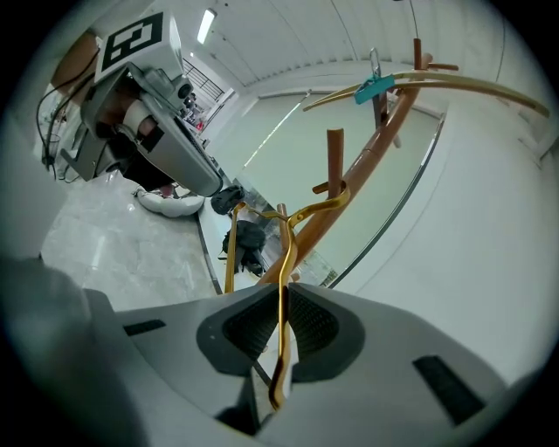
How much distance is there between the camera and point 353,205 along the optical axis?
847mm

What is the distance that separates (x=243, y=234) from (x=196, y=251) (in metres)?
0.76

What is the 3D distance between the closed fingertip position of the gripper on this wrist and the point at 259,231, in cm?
104.4

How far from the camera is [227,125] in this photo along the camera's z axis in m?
2.69

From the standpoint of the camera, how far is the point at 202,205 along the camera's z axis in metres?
1.71

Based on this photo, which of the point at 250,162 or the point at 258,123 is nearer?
the point at 250,162

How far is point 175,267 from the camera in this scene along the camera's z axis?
1.00 metres

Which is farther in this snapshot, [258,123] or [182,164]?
[258,123]

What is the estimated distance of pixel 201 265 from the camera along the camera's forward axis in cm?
122.4

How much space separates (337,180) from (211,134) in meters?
4.23

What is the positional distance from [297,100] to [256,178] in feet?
4.69

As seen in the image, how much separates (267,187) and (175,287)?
50.88 inches

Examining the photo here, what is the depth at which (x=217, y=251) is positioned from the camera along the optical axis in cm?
124.9

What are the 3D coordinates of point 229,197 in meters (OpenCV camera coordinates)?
(-0.684, -0.291, 1.602)

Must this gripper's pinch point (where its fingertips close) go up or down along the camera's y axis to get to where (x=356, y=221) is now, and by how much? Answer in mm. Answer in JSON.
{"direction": "up", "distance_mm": 48}

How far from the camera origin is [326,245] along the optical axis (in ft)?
2.90

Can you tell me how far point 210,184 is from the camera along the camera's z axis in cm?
11.5

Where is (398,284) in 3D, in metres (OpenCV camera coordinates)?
(0.520, 0.286, 0.444)

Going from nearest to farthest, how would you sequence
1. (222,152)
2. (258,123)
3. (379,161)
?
1. (379,161)
2. (258,123)
3. (222,152)

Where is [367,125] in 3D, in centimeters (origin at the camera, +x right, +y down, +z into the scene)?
(75.8, -85.8, 91.3)

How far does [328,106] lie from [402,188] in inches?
50.16

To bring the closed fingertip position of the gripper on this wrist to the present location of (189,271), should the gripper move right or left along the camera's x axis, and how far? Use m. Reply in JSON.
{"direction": "left", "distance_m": 0.895}

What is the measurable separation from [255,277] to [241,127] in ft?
9.37

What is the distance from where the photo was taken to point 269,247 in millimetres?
1389

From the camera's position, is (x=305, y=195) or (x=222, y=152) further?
(x=222, y=152)

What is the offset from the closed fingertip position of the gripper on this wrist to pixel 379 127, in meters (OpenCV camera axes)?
(0.169, -0.208, 0.058)

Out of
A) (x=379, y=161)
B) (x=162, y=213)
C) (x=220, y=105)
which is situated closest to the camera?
(x=379, y=161)
